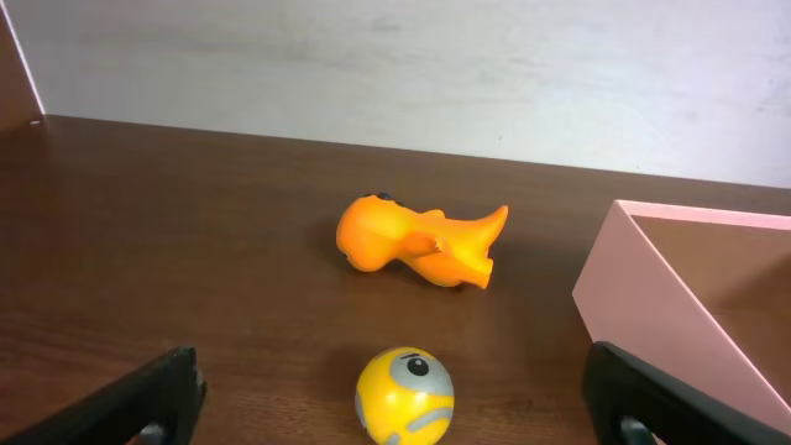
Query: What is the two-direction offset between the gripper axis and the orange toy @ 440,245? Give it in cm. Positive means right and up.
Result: (3.4, -8.5)
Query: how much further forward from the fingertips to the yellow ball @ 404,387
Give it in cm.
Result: 8.7
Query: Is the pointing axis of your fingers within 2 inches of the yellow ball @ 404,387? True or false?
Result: False.
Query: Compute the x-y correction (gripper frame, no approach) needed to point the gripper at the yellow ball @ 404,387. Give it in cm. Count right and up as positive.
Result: (0.5, -10.5)
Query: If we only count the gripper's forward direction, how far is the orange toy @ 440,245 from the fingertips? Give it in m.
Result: 0.210
